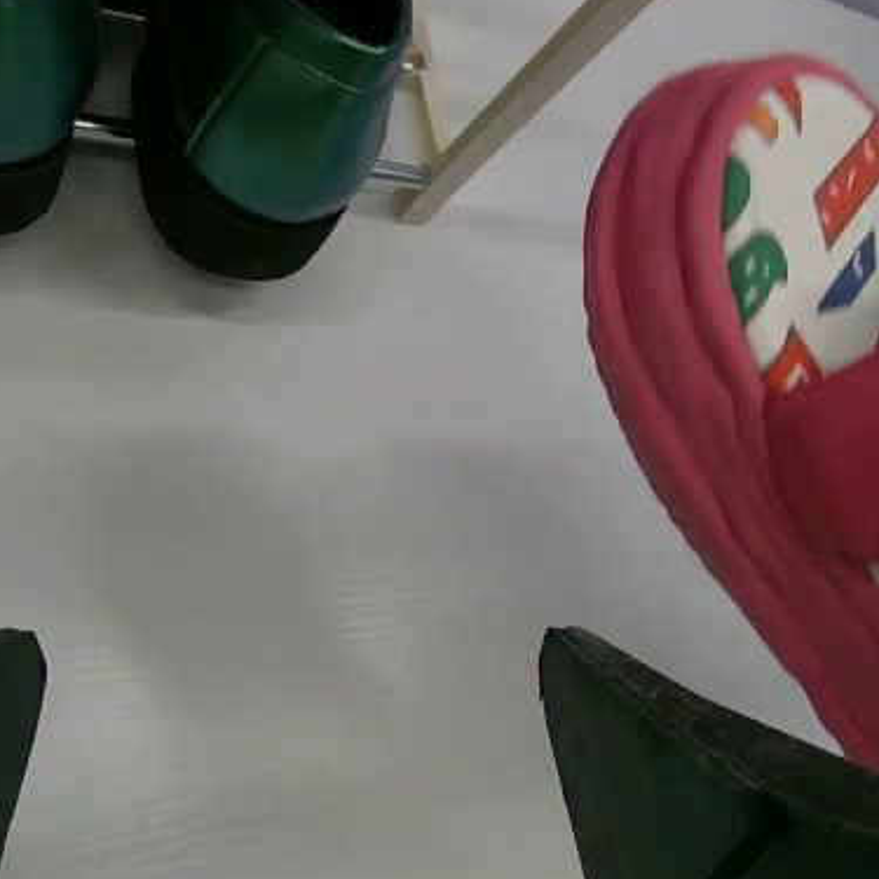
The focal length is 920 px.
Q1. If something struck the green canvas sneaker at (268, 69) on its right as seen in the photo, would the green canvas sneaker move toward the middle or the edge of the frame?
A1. The edge.

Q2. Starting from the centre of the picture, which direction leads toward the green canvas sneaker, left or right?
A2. Left.

